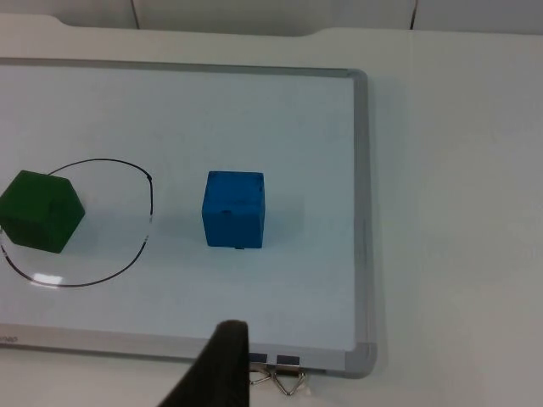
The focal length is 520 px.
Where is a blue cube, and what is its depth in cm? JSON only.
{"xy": [235, 210], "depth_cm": 42.7}
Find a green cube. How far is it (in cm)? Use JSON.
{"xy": [39, 210], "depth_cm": 43.8}
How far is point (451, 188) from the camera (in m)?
0.516
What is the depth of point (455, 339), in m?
0.412
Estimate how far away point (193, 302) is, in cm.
43.3
